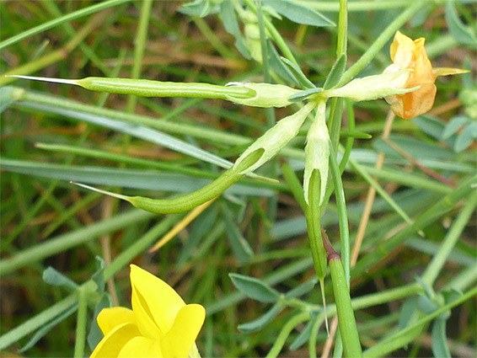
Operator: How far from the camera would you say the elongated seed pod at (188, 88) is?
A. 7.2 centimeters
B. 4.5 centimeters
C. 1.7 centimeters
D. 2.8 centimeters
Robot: A.
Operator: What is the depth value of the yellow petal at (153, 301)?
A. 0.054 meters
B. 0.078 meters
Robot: B.
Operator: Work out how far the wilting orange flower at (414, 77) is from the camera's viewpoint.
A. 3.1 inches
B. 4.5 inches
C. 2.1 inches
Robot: A.
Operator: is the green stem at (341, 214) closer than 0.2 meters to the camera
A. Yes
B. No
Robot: A.
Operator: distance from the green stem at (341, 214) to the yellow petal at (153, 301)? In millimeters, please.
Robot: 20 millimeters
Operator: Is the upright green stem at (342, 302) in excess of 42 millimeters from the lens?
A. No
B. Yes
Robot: B.
